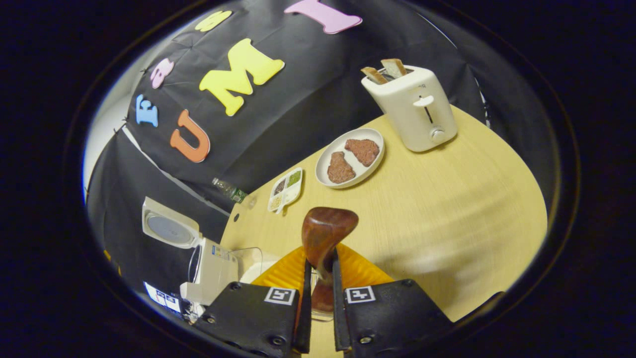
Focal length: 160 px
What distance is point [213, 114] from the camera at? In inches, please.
Approx. 22.8 in.
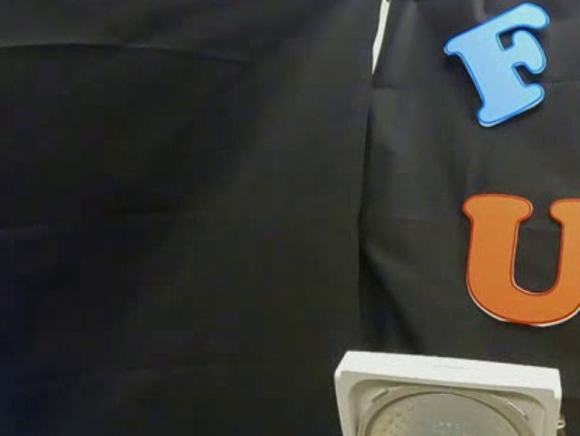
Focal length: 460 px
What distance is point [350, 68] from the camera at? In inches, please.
Approx. 40.4 in.
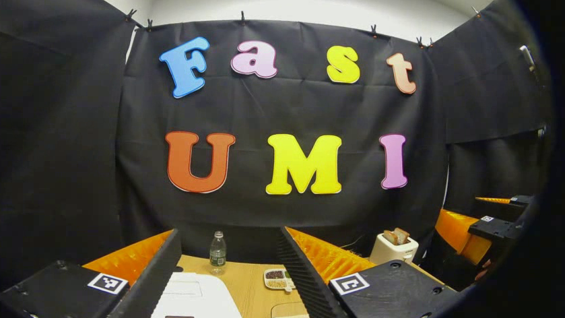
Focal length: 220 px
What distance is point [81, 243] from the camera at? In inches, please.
Approx. 20.4 in.
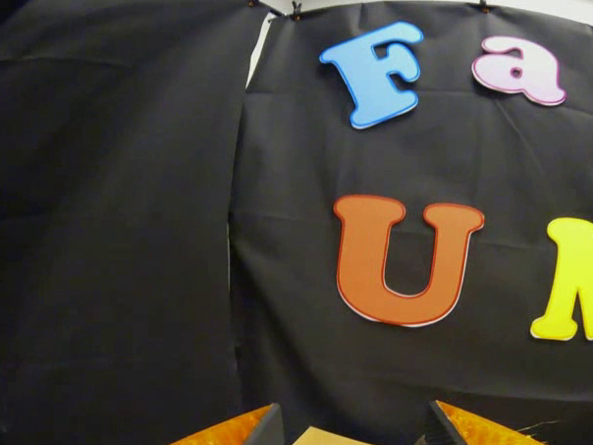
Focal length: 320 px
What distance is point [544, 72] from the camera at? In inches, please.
Approx. 18.1 in.
